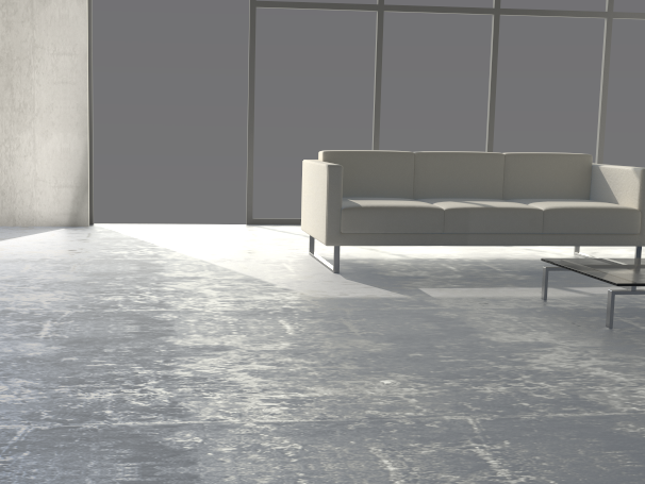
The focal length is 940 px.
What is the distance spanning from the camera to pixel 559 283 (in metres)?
5.05

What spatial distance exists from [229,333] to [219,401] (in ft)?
2.98

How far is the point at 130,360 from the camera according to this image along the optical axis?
3.14 meters

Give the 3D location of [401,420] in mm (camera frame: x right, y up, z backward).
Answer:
(215, -488, -2589)

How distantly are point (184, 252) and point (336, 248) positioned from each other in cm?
116

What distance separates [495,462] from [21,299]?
2583 millimetres

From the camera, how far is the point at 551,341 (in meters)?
3.64

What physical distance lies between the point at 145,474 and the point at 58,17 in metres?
5.58

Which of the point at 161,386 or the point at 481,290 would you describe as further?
the point at 481,290

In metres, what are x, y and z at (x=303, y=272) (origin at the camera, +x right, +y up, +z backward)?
(-0.10, -0.17, -5.17)

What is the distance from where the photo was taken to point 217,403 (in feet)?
8.79

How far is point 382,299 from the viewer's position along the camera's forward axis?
4428 mm

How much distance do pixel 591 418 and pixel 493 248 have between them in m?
3.86

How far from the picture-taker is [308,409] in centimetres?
266

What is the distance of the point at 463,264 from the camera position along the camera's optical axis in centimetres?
568

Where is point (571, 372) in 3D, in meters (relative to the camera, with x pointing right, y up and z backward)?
(0.82, -0.43, -3.18)

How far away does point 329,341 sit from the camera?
11.5ft

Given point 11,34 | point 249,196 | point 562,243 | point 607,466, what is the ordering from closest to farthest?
1. point 607,466
2. point 562,243
3. point 11,34
4. point 249,196

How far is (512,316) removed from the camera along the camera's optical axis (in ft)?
13.5

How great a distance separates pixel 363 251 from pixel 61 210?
2512mm

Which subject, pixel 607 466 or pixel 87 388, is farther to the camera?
pixel 87 388

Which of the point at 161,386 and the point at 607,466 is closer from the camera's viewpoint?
the point at 607,466

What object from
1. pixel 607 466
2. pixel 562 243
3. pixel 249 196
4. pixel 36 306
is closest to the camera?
pixel 607 466
